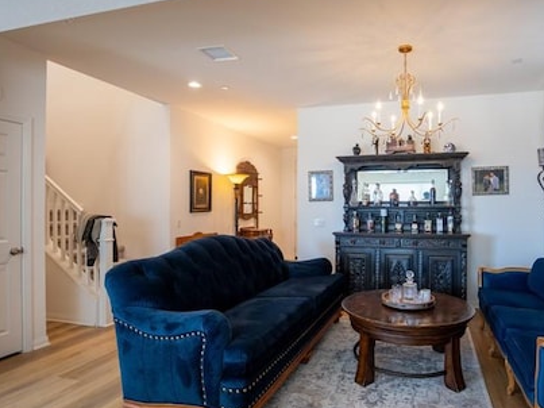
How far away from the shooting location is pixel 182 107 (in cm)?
567

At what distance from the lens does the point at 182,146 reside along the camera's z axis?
18.9 ft

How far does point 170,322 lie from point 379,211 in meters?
3.44

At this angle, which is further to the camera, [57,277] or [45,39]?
[57,277]

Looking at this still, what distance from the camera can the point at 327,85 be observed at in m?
4.33

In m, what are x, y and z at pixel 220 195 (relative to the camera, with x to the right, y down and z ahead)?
(-0.84, -0.15, 6.70)

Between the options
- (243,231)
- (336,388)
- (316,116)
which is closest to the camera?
(336,388)

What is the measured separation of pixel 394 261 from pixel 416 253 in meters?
0.29

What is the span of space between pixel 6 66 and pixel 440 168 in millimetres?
4699

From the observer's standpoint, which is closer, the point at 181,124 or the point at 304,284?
the point at 304,284

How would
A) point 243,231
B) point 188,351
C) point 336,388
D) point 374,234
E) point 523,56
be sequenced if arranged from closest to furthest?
1. point 188,351
2. point 336,388
3. point 523,56
4. point 374,234
5. point 243,231

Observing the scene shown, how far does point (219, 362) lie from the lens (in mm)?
2164

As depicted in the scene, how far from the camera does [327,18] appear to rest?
109 inches

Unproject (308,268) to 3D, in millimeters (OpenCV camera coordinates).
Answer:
(459, 760, 4293)

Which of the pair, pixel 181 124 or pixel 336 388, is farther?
pixel 181 124

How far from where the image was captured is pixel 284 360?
260 cm

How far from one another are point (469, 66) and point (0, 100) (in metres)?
4.41

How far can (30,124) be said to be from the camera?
387cm

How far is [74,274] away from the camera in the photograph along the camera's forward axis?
182 inches

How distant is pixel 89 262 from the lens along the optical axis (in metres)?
4.57

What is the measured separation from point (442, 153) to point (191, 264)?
130 inches

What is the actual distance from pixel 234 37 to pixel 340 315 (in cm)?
318

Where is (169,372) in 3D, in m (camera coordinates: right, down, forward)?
(-0.59, 1.00, 2.30)
